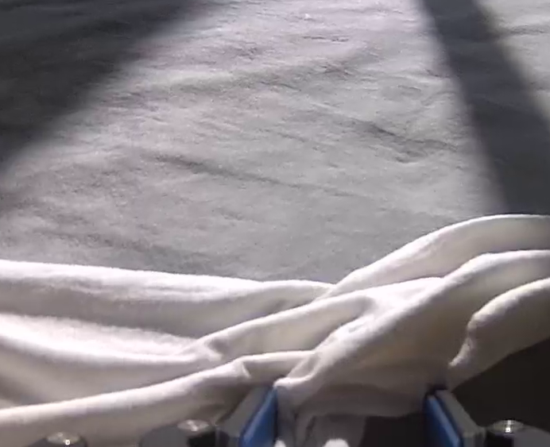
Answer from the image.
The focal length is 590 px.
Depth-wise, pixel (404, 179) exceeds pixel (263, 286) by 6.4 centimetres.
Between pixel (122, 371) and pixel (473, 12), the one lying at greater depth is pixel (473, 12).
In this photo, of pixel (524, 21) and pixel (157, 276), the more distant one is pixel (524, 21).
The camera is separated from pixel (296, 248) by 21.2 centimetres.
The straight-line distance between pixel (263, 286) and pixel (404, 179) is 9.6 centimetres.
